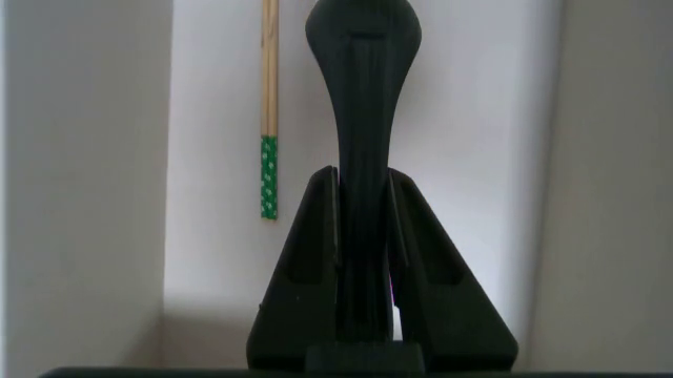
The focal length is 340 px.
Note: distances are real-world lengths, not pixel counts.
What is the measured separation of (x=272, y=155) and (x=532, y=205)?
23.9 cm

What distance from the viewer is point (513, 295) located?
12.66 inches

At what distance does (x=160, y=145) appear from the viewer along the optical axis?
32.0 cm

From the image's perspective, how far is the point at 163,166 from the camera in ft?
1.07

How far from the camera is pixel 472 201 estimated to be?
1.006 feet

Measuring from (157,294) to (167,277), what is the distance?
0.02 meters

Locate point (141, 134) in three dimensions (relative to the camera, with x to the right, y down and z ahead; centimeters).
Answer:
(-16.7, -4.6, 29.6)

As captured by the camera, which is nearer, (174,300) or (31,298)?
(31,298)

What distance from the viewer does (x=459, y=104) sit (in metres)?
0.30

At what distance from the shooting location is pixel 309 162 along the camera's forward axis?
31.7 cm

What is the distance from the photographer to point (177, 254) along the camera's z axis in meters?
0.34

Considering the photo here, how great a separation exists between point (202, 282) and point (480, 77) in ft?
1.06

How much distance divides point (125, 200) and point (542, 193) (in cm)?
36.0

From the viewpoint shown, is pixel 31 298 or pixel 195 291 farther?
pixel 195 291

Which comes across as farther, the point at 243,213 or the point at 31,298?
the point at 243,213

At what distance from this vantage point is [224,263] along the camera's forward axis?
1.105 ft

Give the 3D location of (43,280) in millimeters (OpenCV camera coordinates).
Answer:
(-188, 60, 220)

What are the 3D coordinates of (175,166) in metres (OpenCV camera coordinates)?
(-0.154, -0.020, 0.331)

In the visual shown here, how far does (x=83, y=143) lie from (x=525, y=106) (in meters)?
0.35

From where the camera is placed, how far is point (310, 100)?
313mm

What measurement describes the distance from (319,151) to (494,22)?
18.5 cm
